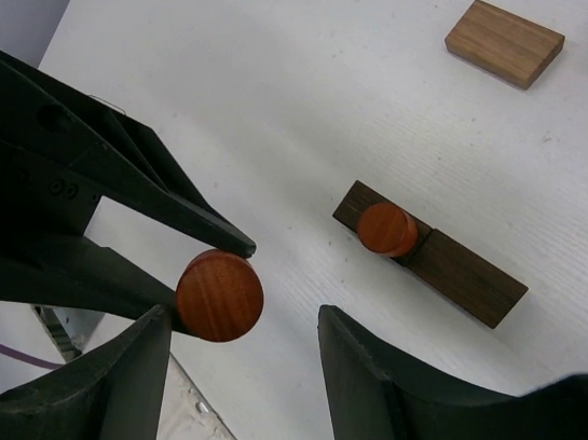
Q: Which appears later when sweeping across the photo from left to right, the dark brown plank at <459, 273> or the red-orange cylinder at <219, 296>?
A: the dark brown plank
Q: Which direction, right or left from the camera's perspective, does the red-orange cylinder at <219, 296> travel if someone pushes it directly toward the dark brown plank at <459, 273>?
A: right
Q: Calling sorted(objects, key=lambda o: o.y) on pixel coordinates with y pointing down, which is first, the light wood plank at <504, 43> or the red-orange cylinder at <219, 296>?
A: the light wood plank
Q: If a grayscale depth render shows close things white and distant things black, which would be blacker, the dark brown plank at <459, 273> or the red-orange cylinder at <219, 296>?
A: the dark brown plank
Q: If you ran a tape measure from the lens to each object, which of the dark brown plank at <459, 273> or the red-orange cylinder at <219, 296> would give the smaller reading?
A: the red-orange cylinder
Q: Scanning the photo bottom row first and moving up, which gets encountered earlier, the light wood plank at <504, 43> or the red-orange cylinder at <219, 296>?
A: the red-orange cylinder
